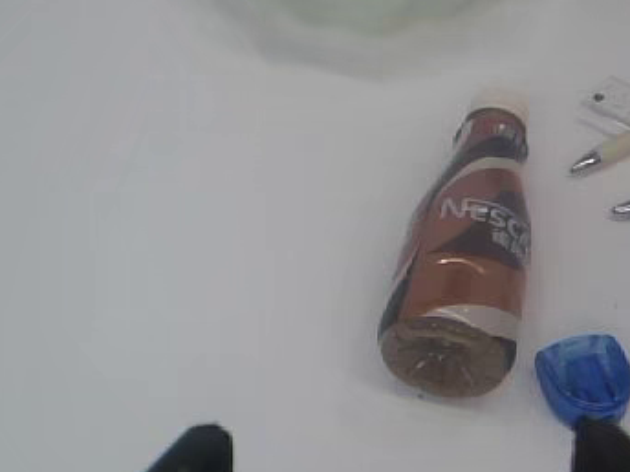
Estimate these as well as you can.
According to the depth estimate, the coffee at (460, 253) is 37.4 cm from the camera.
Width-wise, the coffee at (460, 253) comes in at 5.4 cm.
